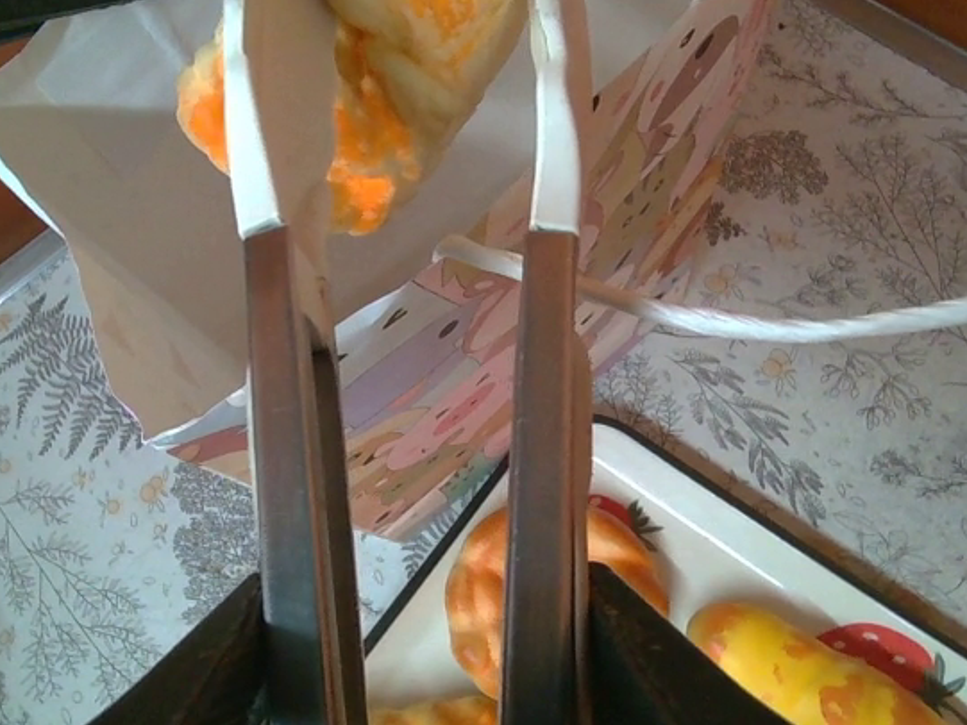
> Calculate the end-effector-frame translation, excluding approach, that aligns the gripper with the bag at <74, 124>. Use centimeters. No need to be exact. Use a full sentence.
The lateral and vertical move bringing the gripper in line with the bag at <74, 124> is 9 centimetres to the left and 5 centimetres up.
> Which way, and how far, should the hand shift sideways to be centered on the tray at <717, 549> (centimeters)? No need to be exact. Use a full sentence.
The left-right offset of the tray with respect to the end effector is 15 centimetres to the right.
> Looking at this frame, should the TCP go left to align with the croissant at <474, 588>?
no
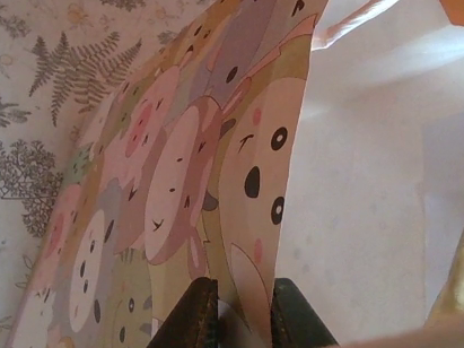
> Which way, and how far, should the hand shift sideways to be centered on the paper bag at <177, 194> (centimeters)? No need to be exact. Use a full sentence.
The left-right offset of the paper bag at <177, 194> with respect to the end effector is 2 centimetres to the left.
